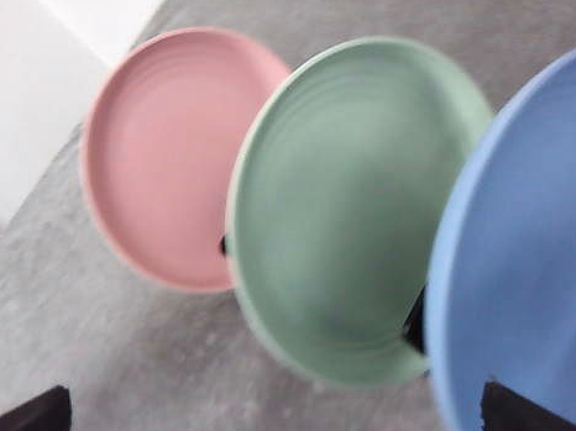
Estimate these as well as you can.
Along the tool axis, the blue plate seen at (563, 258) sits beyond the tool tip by 140 millimetres.
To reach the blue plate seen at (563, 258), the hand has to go right.
